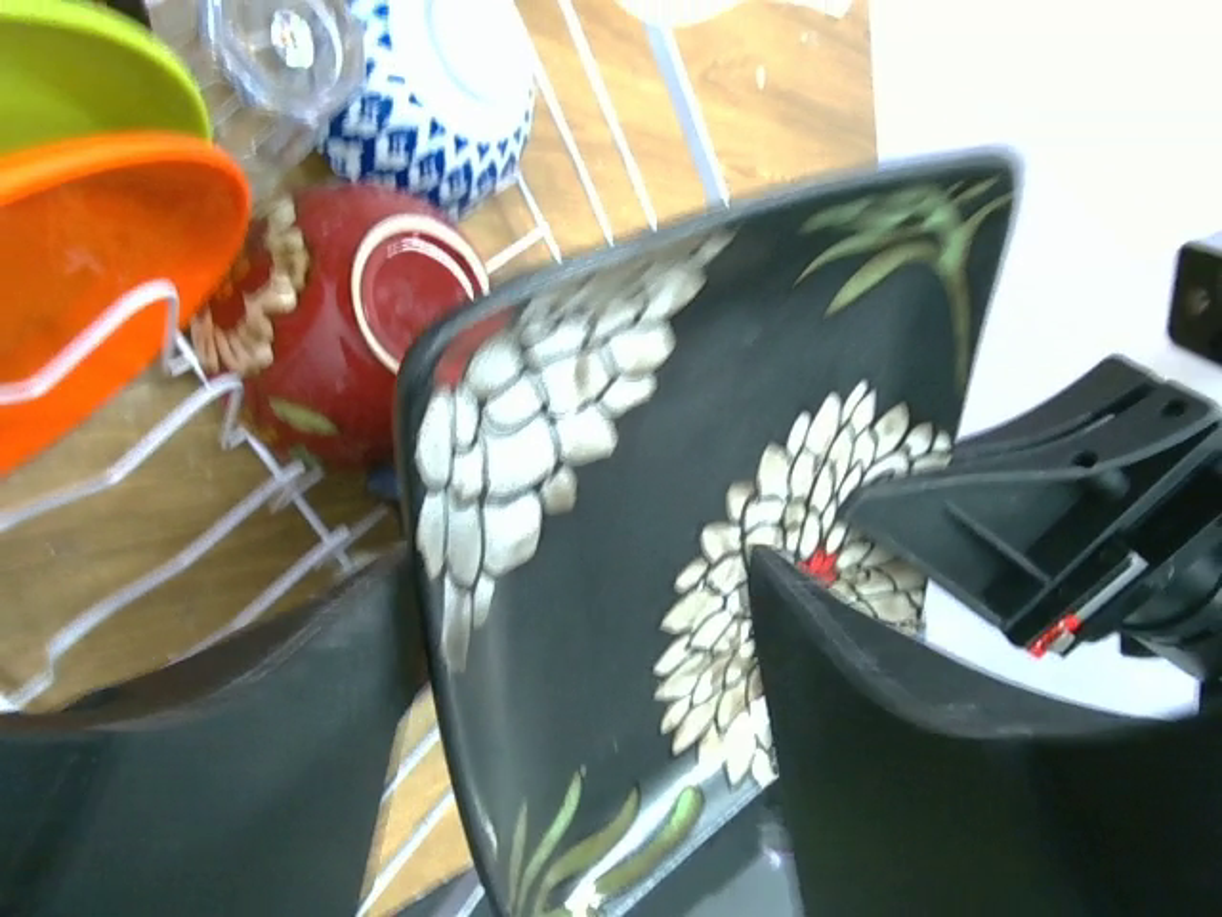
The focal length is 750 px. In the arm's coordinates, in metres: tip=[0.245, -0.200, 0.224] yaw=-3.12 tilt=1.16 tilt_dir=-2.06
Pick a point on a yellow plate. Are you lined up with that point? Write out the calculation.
Yellow plate: at (86, 71)
Spot straight below the gripper: (531, 558)
Gap right in the picture: about -0.066 m
Gap up in the picture: about 0.112 m
Picture right, in the arm's axes = (cos(yaw), sin(yaw)) = (cos(-3.12), sin(-3.12)) = (-1.000, -0.022)
Picture up, in the arm's axes = (-sin(yaw), cos(yaw)) = (0.022, -1.000)
Move = gap right * picture right + gap up * picture up = -0.066 * (-1.000, -0.022) + 0.112 * (0.022, -1.000) = (0.068, -0.111) m
New position = tip + move = (0.245, -0.200) + (0.068, -0.111) = (0.313, -0.311) m
Distance to move = sqrt(0.068^2 + (-0.111)^2) = 0.130 m
Lined up (within 0.02 m)? 0.130 >= 0.02, so no
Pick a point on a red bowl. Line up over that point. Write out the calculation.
Red bowl: at (350, 268)
Spot straight below the gripper: (531, 558)
Gap right in the picture: about 0.013 m, ignoring height (the point only appears left of the landing spot because of the viewpoint)
Gap up in the picture: about 0.089 m
Picture right, in the arm's axes = (cos(yaw), sin(yaw)) = (cos(-3.12), sin(-3.12)) = (-1.000, -0.022)
Picture up, in the arm's axes = (-sin(yaw), cos(yaw)) = (0.022, -1.000)
Move = gap right * picture right + gap up * picture up = 0.013 * (-1.000, -0.022) + 0.089 * (0.022, -1.000) = (-0.011, -0.089) m
New position = tip + move = (0.245, -0.200) + (-0.011, -0.089) = (0.234, -0.289) m
Distance to move = sqrt((-0.011)^2 + (-0.089)^2) = 0.090 m
Lined up before moving (within 0.02 m)? 0.090 >= 0.02, so no
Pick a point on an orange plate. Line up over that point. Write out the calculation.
Orange plate: at (107, 214)
Spot straight below the gripper: (531, 558)
Gap right in the picture: about -0.059 m
Gap up in the picture: about 0.081 m
Picture right, in the arm's axes = (cos(yaw), sin(yaw)) = (cos(-3.12), sin(-3.12)) = (-1.000, -0.022)
Picture up, in the arm's axes = (-sin(yaw), cos(yaw)) = (0.022, -1.000)
Move = gap right * picture right + gap up * picture up = -0.059 * (-1.000, -0.022) + 0.081 * (0.022, -1.000) = (0.061, -0.080) m
New position = tip + move = (0.245, -0.200) + (0.061, -0.080) = (0.306, -0.280) m
Distance to move = sqrt(0.061^2 + (-0.080)^2) = 0.101 m
Lined up before moving (within 0.02 m)? 0.101 >= 0.02, so no
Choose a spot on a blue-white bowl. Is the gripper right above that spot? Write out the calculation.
Blue-white bowl: at (440, 119)
Spot straight below the gripper: (531, 558)
Gap right in the picture: about 0.060 m, ignoring height (the point only appears left of the landing spot because of the viewpoint)
Gap up in the picture: about 0.165 m
Picture right, in the arm's axes = (cos(yaw), sin(yaw)) = (cos(-3.12), sin(-3.12)) = (-1.000, -0.022)
Picture up, in the arm's axes = (-sin(yaw), cos(yaw)) = (0.022, -1.000)
Move = gap right * picture right + gap up * picture up = 0.060 * (-1.000, -0.022) + 0.165 * (0.022, -1.000) = (-0.056, -0.166) m
New position = tip + move = (0.245, -0.200) + (-0.056, -0.166) = (0.189, -0.366) m
Distance to move = sqrt((-0.056)^2 + (-0.166)^2) = 0.175 m
Lined up (within 0.02 m)? 0.175 >= 0.02, so no
